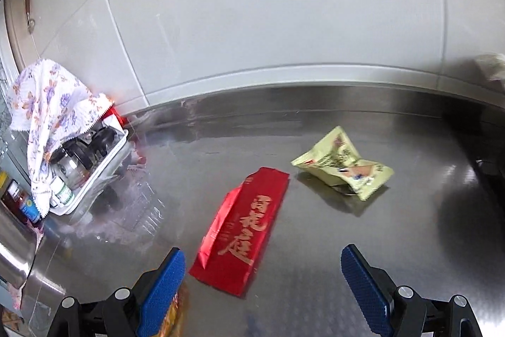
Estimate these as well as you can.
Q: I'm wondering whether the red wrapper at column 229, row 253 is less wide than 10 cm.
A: yes
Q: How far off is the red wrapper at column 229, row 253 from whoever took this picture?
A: 187 mm
